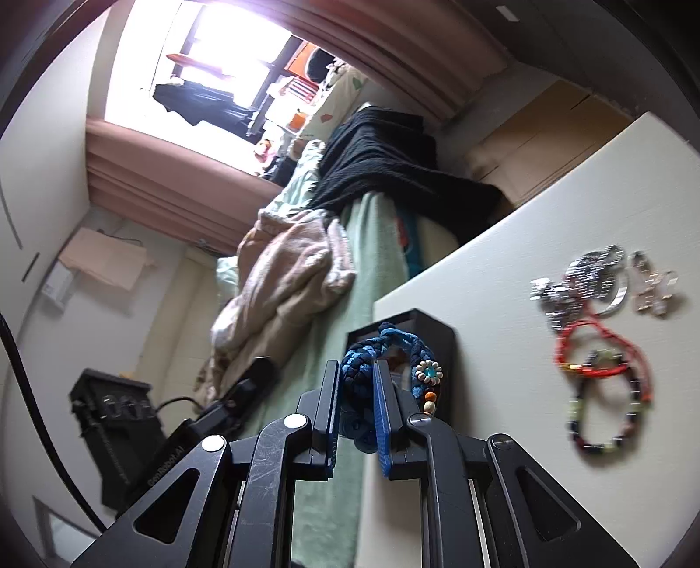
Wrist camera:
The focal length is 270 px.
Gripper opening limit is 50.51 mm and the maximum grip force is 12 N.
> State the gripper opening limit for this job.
50.51 mm
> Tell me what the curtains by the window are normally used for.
Curtains are used to block light and give privacy.
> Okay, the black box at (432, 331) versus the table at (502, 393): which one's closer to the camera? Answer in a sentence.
The table is closest.
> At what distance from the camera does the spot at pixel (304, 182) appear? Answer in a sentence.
I'd estimate 1057 millimeters.
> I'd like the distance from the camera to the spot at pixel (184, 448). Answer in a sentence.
It's 94 millimeters away.
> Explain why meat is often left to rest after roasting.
Resting lets the juices settle back through the meat so it stays moist when cut.
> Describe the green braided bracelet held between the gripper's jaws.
The braided bracelet between the jaws is blue, not green.
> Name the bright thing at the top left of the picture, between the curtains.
A window
